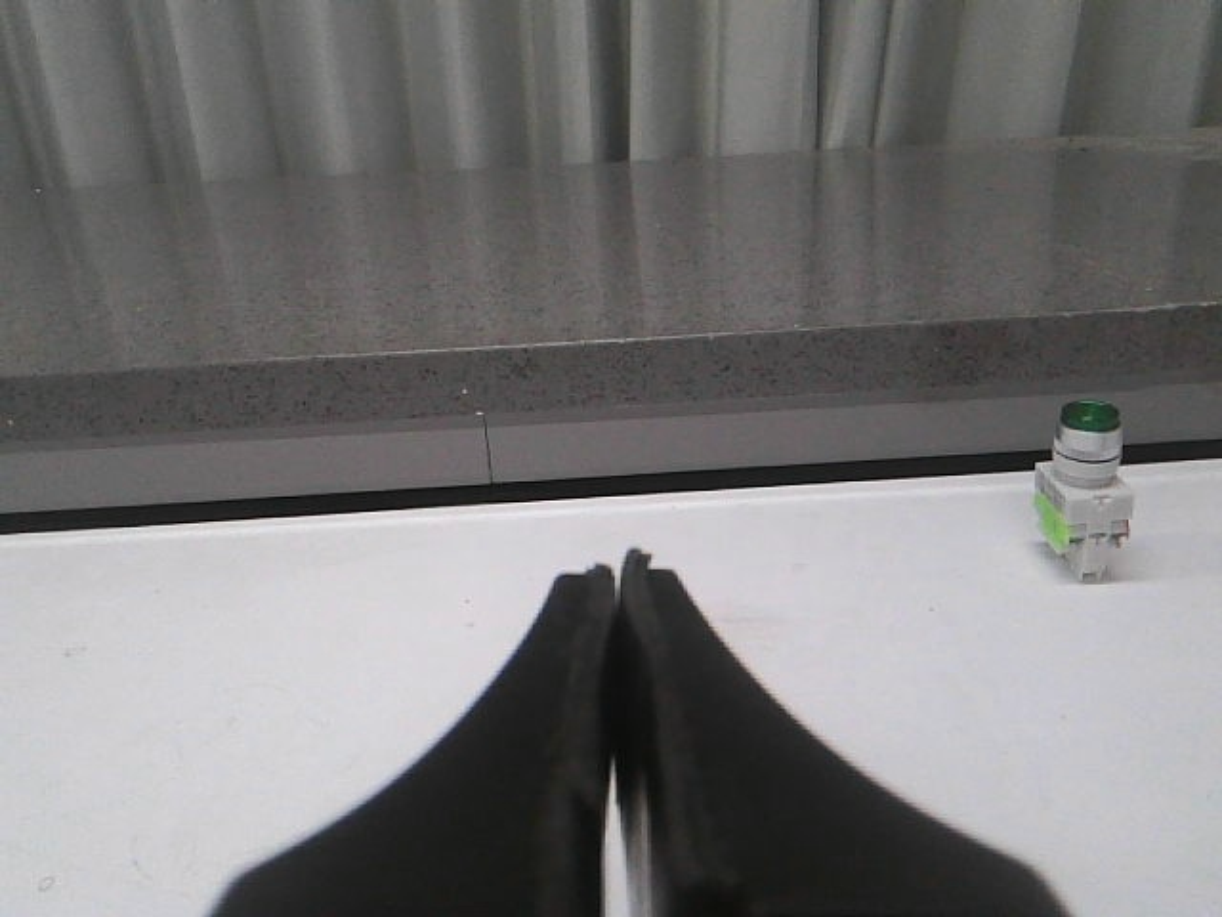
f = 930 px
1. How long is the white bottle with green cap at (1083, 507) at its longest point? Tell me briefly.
About 3.3 inches, I think.
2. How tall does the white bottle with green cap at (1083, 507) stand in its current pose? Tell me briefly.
It stands 3.2 inches high.
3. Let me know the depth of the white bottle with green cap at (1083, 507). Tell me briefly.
I'd say 16.7 inches.
